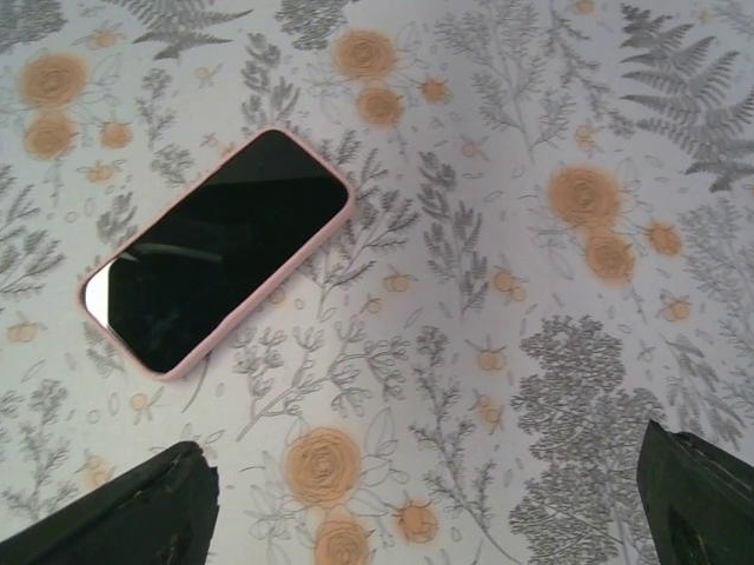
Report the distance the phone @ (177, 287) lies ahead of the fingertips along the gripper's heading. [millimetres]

170

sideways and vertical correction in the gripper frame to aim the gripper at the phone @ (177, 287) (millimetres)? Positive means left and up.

141, -45

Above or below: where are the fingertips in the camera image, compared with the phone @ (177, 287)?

below

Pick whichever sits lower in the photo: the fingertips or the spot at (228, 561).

the spot at (228, 561)

